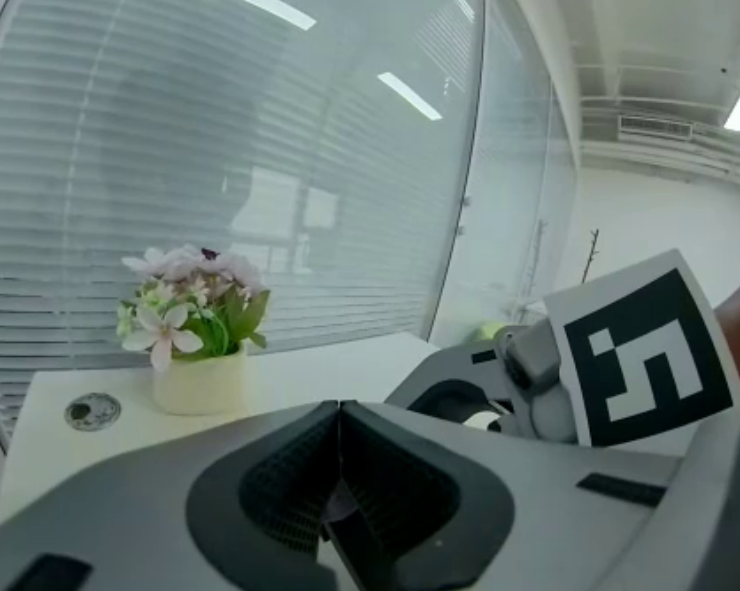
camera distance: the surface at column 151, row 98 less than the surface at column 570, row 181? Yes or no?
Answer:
Yes
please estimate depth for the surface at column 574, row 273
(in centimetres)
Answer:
257.5
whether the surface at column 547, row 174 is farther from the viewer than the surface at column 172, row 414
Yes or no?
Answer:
Yes
